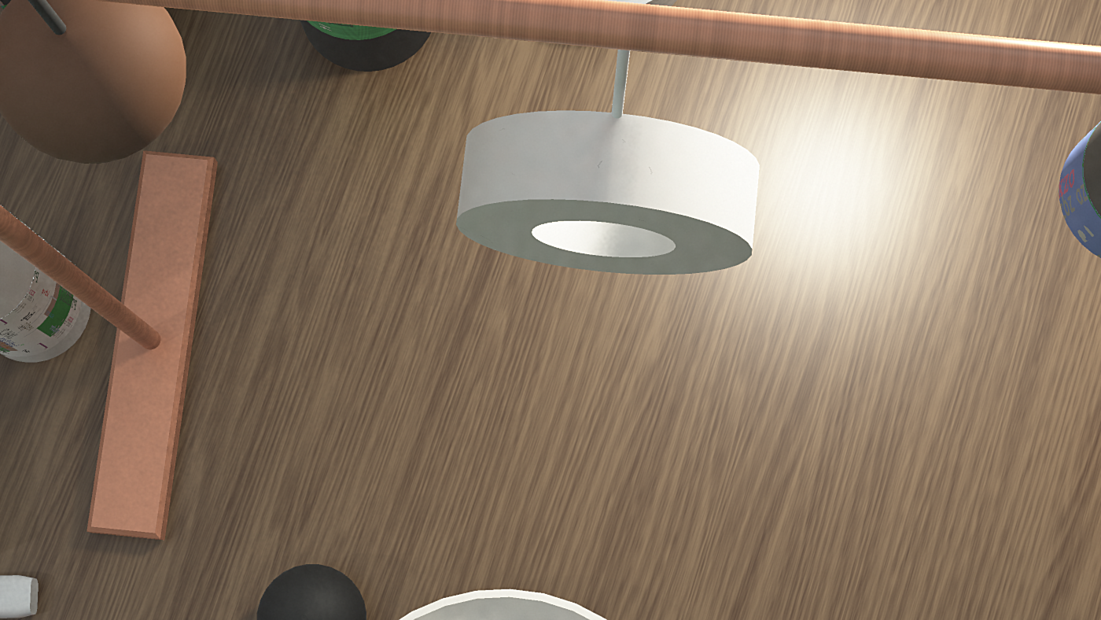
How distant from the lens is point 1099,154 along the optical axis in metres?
0.36

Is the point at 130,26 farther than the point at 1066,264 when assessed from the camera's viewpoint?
No

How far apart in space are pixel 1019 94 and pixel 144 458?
398mm

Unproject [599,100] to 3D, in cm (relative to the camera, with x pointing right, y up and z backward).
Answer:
(2.1, 9.0, -75.4)

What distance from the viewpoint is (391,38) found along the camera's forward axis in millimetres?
725

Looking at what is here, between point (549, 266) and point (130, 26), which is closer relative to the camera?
point (130, 26)

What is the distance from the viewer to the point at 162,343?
72.3 cm

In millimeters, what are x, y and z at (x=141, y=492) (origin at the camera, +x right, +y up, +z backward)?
(-165, -73, -711)

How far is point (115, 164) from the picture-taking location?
2.460 feet

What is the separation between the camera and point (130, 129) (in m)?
0.35

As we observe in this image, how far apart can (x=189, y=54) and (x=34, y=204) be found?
0.09 meters

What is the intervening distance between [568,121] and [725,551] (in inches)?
15.20

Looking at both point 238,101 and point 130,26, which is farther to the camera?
point 238,101

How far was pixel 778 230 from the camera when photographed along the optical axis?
29.26 inches

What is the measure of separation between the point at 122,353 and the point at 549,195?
0.40m

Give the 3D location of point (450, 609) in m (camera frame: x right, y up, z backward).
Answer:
(-0.039, -0.116, -0.685)

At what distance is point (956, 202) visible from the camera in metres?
0.74

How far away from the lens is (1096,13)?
761mm

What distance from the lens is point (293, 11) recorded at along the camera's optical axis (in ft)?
1.02

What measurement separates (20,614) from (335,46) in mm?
263

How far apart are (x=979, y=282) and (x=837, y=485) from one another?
0.344 ft
